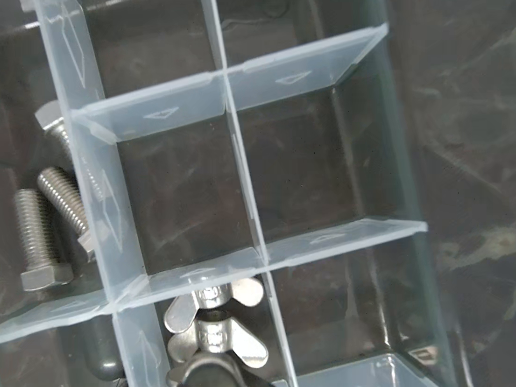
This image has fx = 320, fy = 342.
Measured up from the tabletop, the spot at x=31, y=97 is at 0 millimeters.
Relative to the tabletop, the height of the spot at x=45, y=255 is 19 millimeters.
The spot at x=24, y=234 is 19 millimeters above the tabletop.
